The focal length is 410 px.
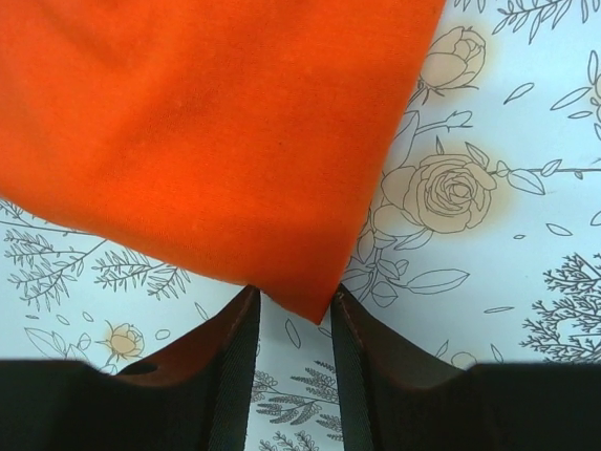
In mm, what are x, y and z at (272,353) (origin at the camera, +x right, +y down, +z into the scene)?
(-12, 52, 166)

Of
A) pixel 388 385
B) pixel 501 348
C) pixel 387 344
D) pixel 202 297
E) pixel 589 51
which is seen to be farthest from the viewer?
pixel 202 297

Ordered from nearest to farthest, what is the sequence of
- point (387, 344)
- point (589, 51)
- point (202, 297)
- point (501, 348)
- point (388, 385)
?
point (388, 385) → point (387, 344) → point (589, 51) → point (501, 348) → point (202, 297)

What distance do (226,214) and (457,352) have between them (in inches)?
3.71

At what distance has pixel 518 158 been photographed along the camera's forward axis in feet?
0.409

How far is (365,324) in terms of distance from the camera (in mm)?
101

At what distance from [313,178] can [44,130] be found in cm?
9.4

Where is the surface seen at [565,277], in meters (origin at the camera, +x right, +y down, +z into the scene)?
(0.084, 0.016, 0.129)

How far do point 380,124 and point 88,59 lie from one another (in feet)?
0.313

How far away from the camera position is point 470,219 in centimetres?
13.3

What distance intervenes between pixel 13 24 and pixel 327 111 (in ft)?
0.376

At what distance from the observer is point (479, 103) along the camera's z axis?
124 millimetres

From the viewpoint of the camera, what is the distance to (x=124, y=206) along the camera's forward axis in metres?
0.136

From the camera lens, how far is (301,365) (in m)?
0.163

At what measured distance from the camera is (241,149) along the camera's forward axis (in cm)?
13.0

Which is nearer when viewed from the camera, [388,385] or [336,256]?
[388,385]

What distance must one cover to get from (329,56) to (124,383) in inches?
4.11

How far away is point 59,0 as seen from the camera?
13.3 cm

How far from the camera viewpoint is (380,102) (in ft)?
0.401

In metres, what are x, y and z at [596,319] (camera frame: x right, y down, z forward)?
(0.095, 0.030, 0.130)

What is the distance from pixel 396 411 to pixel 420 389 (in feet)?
0.033

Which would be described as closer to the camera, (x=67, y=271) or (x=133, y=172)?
(x=133, y=172)

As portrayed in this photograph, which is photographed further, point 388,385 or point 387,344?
point 387,344
